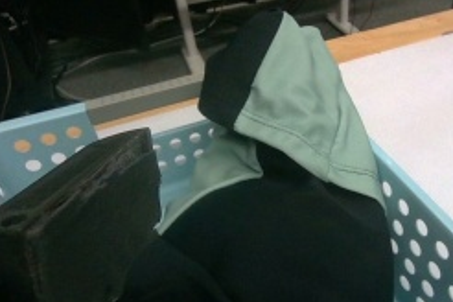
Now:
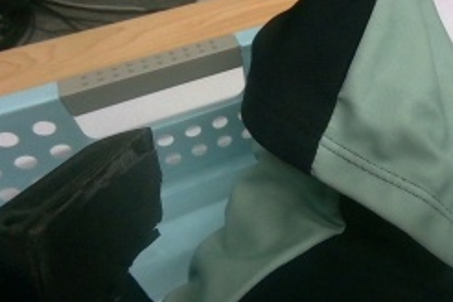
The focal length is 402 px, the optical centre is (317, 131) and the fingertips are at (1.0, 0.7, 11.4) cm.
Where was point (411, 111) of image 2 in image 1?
[291, 90]
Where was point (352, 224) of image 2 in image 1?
[265, 167]
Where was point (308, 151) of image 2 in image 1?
[232, 117]
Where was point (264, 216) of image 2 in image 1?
[212, 172]
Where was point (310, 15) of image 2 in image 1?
[235, 44]
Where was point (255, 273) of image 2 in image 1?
[199, 192]
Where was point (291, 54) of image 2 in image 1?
[225, 65]
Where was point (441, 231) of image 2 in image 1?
[307, 153]
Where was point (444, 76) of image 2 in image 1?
[323, 78]
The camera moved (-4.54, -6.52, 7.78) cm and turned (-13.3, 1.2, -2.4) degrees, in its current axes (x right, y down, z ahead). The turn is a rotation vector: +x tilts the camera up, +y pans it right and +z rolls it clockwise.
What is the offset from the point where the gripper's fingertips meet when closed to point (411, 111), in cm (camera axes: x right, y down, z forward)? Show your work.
In image 1: (291, 90)
Lens distortion: small
Without the rotation = (291, 90) rotated by (13.3, -1.2, 2.4) degrees = (285, -10)
Shift in x = 285 − 411 = -126 px
Pixels from centre = 285 − 317 = -32 px
Depth = (focal length × move right − pixels from centre × move ahead) ÷ shift = (402 × (-4.54) − (-32) × 7.78) ÷ (-126) = (-1825.08 − (-248.96)) ÷ (-126) = -1576.12 ÷ (-126) = 12.5 cm
Right of the camera = (x − centre x) × depth ÷ focal length = (411 − 317) × 12.5 ÷ 402 = 2.9 cm
Down from the camera = (y − centre y) × depth ÷ focal length = (111 − 131) × 12.5 ÷ 402 = -0.6 cm
Offset = (right, down, depth) − fingertips = (2.9, -0.6, 12.5) − (1.0, 0.7, 11.4) = (1.9, -1.3, 1.1) cm
Would closing now pinch that exact spot? no
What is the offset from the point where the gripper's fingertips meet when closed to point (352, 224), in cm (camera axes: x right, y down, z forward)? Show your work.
In image 1: (265, 167)
Lens distortion: small
Without the rotation = (265, 167) rotated by (13.3, -1.2, 2.4) degrees = (256, 71)
Shift in y = 71 − 224 = -153 px
Pixels from centre = 71 − 131 = -60 px
Depth = (focal length × move down − pixels from centre × move ahead) ÷ shift = (402 × (-6.52) − (-60) × 7.78) ÷ (-153) = (-2621.04 − (-466.8)) ÷ (-153) = -2154.24 ÷ (-153) = 14.1 cm
Right of the camera = (x − centre x) × depth ÷ focal length = (352 − 317) × 14.1 ÷ 402 = 1.2 cm
Down from the camera = (y − centre y) × depth ÷ focal length = (224 − 131) × 14.1 ÷ 402 = 3.3 cm
Offset = (right, down, depth) − fingertips = (1.2, 3.3, 14.1) − (1.0, 0.7, 11.4) = (0.2, 2.6, 2.7) cm
Would closing now pinch that exact spot? no
